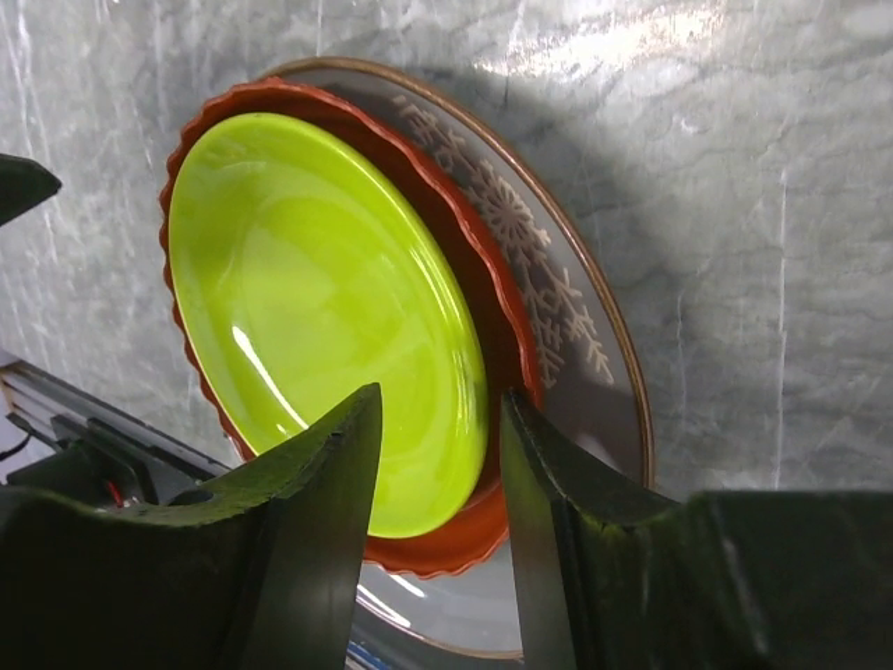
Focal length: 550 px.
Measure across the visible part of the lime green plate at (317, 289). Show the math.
Actual span: about 14.1 cm
Edges: (218, 124), (438, 525)
Apparent span = sqrt((438 - 218)^2 + (525 - 124)^2) = 457 px
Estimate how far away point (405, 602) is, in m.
0.213
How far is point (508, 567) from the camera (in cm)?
17.1
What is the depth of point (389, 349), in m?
0.183
